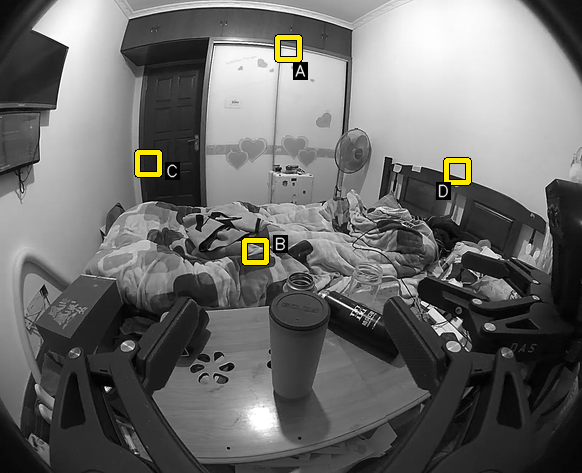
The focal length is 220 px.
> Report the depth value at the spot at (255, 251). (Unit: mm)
820 mm
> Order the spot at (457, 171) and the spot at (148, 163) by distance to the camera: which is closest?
The spot at (457, 171)
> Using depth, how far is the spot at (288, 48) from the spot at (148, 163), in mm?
2156 mm
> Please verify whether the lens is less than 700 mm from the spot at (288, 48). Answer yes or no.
No
